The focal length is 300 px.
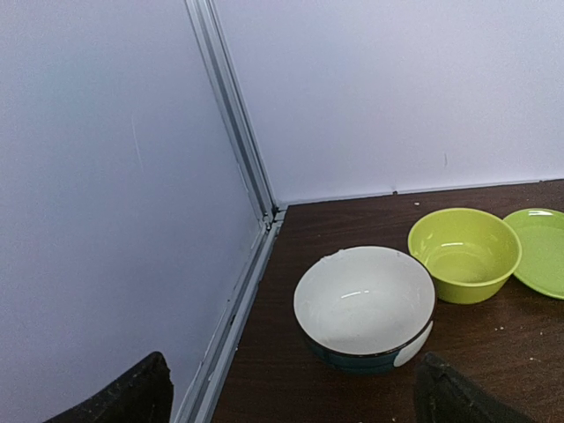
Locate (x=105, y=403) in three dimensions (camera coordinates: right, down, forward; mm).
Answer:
(-47, 47, 56)

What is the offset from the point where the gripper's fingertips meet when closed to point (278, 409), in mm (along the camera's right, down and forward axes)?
(-10, 103, 119)

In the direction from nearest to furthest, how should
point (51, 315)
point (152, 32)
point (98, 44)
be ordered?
point (51, 315)
point (98, 44)
point (152, 32)

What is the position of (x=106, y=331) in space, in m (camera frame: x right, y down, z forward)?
(-0.149, 0.090, 0.198)

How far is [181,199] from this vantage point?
322 mm

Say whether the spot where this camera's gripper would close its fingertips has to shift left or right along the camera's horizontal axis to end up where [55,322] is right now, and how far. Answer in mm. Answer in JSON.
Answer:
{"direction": "left", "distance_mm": 165}

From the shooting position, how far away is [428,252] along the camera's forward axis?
29.0 centimetres

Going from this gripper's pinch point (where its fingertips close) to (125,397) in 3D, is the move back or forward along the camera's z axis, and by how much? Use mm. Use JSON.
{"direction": "back", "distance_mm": 30}

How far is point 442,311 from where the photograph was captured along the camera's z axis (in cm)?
24.9

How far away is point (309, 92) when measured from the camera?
0.414 metres

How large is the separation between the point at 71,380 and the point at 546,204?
572 mm

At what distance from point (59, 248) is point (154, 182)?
12.8cm

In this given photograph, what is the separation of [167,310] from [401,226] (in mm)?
301

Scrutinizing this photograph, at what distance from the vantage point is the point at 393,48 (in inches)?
13.86

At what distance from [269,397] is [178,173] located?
0.830 feet

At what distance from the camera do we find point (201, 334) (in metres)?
0.324

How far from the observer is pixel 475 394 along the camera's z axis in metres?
0.060

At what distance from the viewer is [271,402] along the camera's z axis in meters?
0.219

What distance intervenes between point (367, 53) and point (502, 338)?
1.263 ft

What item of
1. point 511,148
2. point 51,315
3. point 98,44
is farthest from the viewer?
point 511,148

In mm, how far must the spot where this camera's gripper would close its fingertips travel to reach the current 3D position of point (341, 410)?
149

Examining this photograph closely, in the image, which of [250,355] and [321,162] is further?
[321,162]

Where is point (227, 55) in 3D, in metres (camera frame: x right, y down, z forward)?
(-0.093, -0.250, 0.395)

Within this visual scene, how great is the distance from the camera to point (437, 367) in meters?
0.078

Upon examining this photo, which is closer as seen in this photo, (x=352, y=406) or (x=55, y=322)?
(x=55, y=322)

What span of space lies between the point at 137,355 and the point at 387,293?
0.768ft

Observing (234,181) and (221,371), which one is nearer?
(221,371)
